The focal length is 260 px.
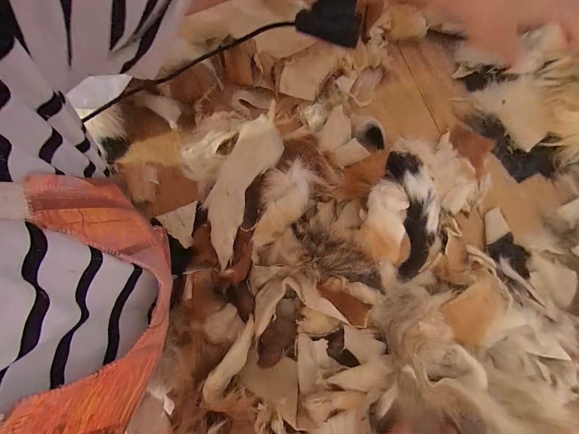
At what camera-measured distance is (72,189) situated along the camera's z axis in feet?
0.709

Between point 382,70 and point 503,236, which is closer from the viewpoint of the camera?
point 503,236

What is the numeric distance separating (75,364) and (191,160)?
0.301 meters

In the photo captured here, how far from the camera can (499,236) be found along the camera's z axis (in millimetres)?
435

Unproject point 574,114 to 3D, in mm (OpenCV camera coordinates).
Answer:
(453, -163, 413)

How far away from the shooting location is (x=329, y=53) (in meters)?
0.423

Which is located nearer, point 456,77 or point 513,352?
point 513,352

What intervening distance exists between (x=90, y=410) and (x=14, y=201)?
0.173 metres

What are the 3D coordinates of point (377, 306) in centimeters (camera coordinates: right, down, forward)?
(10.5, 10.6, 30.9)

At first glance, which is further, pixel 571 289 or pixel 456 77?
pixel 456 77

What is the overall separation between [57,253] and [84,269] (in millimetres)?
23

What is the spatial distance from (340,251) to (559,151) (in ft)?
1.502

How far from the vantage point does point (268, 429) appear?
28.4 cm

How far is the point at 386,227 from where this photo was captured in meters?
0.322

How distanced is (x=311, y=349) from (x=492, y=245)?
0.351 m

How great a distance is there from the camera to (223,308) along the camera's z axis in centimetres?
38.9

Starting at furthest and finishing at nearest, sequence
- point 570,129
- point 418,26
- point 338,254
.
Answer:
point 418,26
point 570,129
point 338,254

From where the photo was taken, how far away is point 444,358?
0.283 metres

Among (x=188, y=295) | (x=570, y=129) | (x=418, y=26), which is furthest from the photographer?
(x=418, y=26)

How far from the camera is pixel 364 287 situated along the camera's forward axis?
31.6 cm

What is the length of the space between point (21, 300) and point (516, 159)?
0.675m

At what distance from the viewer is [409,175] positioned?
0.334 meters

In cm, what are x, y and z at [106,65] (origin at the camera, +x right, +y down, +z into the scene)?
(-16.5, -13.7, 23.4)
